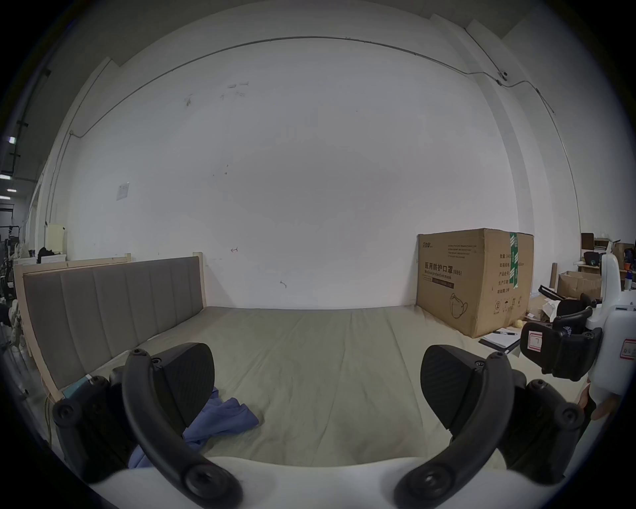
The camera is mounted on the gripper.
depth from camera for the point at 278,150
The point at 278,150 sits about 115 cm away.
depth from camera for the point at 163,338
The point at 163,338 sits about 62 cm away.
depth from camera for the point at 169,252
The point at 169,252 sits about 115 cm away.
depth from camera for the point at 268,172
The point at 268,172 sits about 116 cm away.
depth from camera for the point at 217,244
The point at 217,244 sits about 117 cm away.
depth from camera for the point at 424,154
The point at 424,154 sits about 116 cm away.
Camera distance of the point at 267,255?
About 118 cm from the camera.
